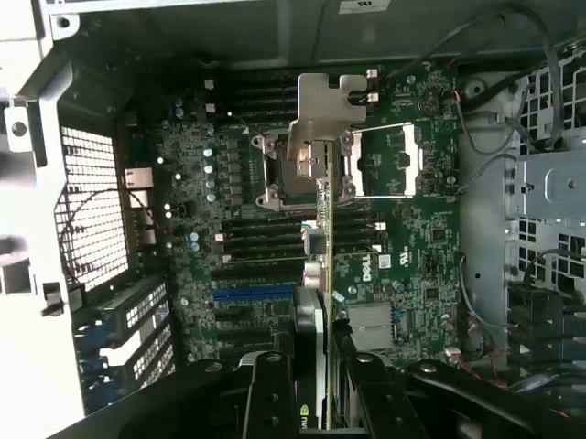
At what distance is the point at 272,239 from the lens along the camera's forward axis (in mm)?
344

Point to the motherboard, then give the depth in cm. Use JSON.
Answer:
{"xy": [417, 261], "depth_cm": 35.2}

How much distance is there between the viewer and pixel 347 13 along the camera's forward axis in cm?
22.9

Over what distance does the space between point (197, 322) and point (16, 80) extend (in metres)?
0.248

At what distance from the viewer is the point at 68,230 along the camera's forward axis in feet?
0.742

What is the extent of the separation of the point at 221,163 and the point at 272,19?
0.141 metres

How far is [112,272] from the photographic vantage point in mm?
283

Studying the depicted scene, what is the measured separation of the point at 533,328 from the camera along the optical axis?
0.286 m

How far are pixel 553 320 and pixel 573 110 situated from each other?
0.168 m

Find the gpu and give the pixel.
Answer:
[322, 240]

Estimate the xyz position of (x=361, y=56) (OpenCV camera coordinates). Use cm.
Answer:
(6.0, -14.6, 31.2)

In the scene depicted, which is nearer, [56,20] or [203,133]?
[56,20]

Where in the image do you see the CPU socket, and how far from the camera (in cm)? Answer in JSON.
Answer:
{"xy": [295, 187], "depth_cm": 33.8}

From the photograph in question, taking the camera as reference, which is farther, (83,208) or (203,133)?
(203,133)

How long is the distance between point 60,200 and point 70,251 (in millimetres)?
33

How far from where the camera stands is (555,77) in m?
0.260

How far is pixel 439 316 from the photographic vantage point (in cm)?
35.9

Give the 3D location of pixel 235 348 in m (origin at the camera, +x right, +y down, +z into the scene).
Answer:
(-0.056, 0.125, 0.359)

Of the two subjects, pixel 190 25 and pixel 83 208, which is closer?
pixel 190 25

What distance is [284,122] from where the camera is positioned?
333 mm
